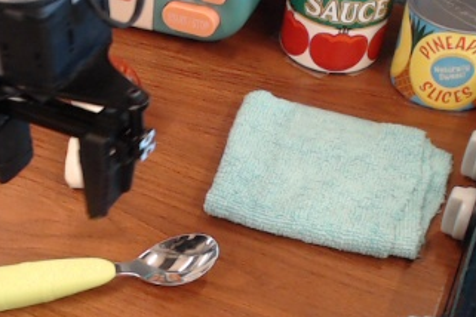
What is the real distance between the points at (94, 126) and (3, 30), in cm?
5.3
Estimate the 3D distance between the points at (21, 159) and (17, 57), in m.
0.077
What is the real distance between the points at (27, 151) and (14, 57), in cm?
7.6
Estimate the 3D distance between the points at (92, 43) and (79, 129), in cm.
3.7
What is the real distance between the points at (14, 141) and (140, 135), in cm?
8.2
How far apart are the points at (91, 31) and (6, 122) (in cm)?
6.9
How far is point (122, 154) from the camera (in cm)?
38.1
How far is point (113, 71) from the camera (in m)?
0.375
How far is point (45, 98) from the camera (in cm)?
39.7
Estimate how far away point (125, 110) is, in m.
0.373
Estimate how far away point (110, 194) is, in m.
0.390
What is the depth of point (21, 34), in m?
0.360
